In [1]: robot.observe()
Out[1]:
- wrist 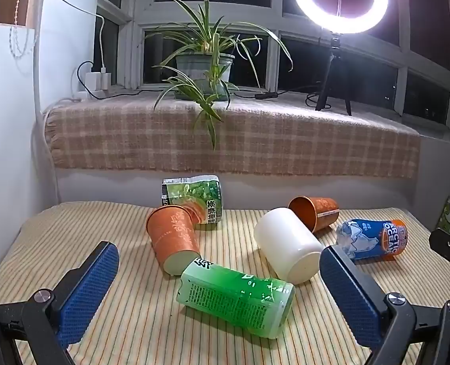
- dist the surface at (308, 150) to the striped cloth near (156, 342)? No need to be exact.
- approximately 43 centimeters
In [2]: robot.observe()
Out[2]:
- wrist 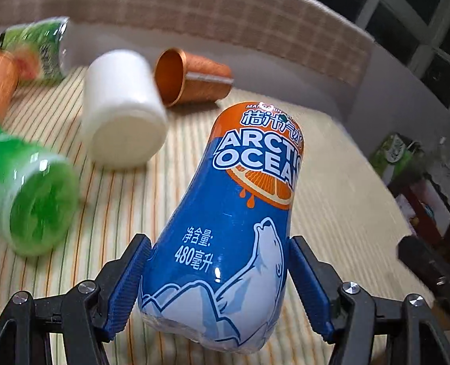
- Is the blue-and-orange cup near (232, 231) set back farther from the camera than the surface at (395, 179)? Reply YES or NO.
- NO
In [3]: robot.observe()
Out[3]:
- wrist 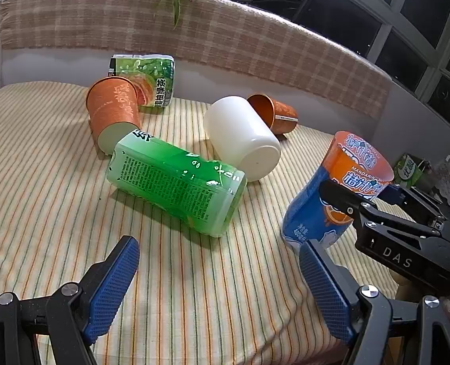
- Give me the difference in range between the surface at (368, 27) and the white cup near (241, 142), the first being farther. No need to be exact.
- approximately 80 centimeters
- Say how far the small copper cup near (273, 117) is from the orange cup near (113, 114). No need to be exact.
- approximately 22 centimeters
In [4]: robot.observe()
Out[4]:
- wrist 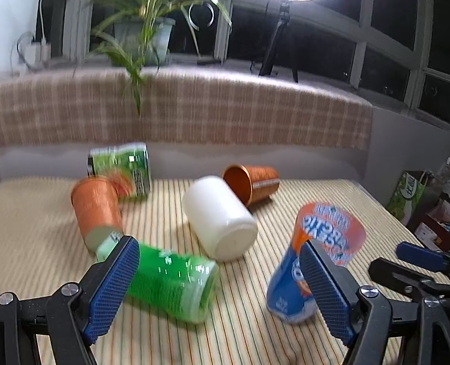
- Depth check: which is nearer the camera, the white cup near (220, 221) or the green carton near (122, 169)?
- the white cup
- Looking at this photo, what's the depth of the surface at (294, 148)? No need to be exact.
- approximately 53 centimeters
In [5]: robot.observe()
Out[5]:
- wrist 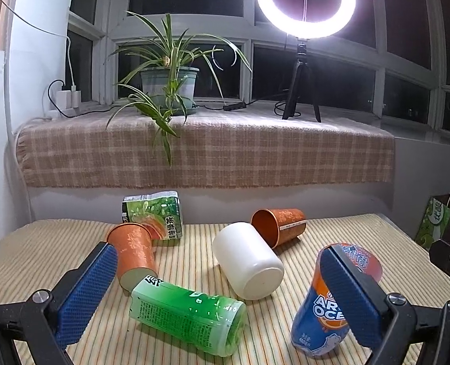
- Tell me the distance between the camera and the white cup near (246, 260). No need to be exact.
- approximately 28 centimeters
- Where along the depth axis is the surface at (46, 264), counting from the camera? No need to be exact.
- approximately 30 centimeters
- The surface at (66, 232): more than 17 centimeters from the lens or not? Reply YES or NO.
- YES
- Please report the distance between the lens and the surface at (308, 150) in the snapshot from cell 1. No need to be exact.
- approximately 48 centimeters
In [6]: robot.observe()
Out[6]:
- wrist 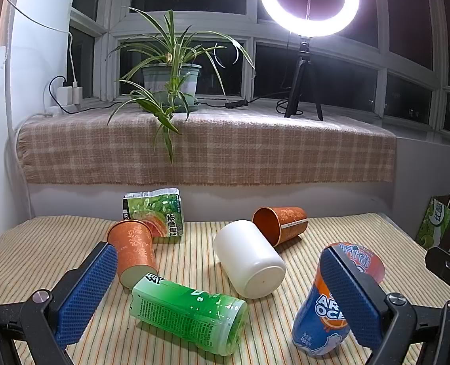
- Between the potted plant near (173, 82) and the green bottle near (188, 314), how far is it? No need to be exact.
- approximately 35 centimeters
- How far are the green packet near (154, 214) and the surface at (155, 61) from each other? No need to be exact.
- approximately 37 centimeters
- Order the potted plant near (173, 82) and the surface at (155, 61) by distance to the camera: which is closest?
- the potted plant near (173, 82)
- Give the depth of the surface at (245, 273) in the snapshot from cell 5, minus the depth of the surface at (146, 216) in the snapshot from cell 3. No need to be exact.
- 5 centimeters
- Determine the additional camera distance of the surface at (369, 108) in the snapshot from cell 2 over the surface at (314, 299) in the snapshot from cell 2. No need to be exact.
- approximately 45 centimeters
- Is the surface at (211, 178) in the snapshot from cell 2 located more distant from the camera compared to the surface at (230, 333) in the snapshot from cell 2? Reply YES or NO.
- YES
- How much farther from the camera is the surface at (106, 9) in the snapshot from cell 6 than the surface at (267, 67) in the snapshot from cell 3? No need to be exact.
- 40 centimeters
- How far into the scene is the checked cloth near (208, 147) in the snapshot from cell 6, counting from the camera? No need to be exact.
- approximately 46 centimeters
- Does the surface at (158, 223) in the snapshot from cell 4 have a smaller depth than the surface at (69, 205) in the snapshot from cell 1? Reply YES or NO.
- YES
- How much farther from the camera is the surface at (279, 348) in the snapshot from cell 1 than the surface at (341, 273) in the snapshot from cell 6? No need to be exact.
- 13 centimeters
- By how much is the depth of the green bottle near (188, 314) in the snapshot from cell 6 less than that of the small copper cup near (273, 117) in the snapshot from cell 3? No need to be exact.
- 14 centimeters
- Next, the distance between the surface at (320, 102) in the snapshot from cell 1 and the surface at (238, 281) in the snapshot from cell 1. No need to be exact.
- approximately 48 centimeters
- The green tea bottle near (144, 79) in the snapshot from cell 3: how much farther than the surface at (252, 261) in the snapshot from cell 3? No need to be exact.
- approximately 8 centimeters
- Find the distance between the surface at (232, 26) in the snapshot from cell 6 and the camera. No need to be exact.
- approximately 100 centimeters
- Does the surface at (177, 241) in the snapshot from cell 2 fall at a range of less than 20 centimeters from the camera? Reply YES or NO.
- YES
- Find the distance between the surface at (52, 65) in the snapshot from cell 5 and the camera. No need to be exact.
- approximately 51 centimeters
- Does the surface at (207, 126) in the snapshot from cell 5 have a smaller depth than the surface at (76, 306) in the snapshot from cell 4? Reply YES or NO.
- NO
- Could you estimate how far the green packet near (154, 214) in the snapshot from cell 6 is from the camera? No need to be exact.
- approximately 37 centimeters
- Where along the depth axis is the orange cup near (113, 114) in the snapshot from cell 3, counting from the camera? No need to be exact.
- approximately 23 centimeters
